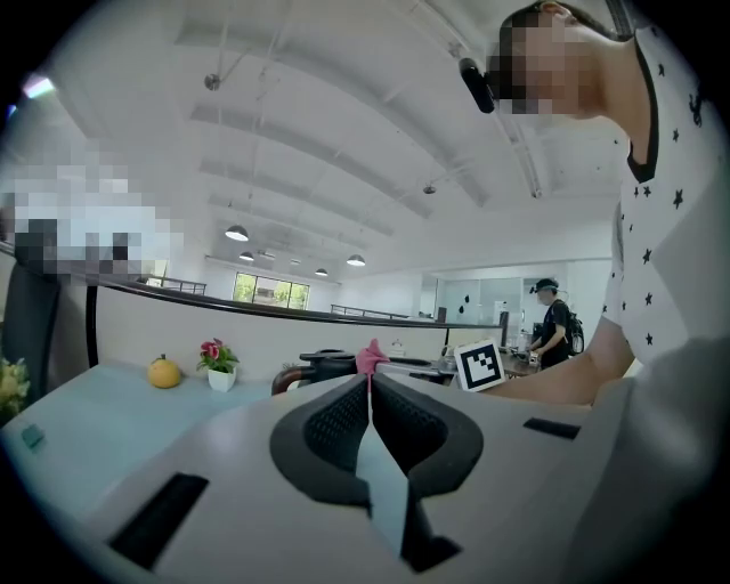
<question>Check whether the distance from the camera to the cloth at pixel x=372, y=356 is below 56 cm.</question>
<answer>yes</answer>
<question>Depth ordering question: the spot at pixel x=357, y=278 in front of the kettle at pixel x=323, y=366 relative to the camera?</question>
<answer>no</answer>
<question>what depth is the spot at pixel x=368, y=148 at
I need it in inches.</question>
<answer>100.2 in</answer>
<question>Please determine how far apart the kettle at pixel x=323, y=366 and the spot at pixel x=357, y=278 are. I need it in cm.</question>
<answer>598.8 cm</answer>
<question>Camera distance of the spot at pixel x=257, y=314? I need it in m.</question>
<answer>0.510 m</answer>
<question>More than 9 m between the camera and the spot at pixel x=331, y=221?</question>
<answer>no</answer>
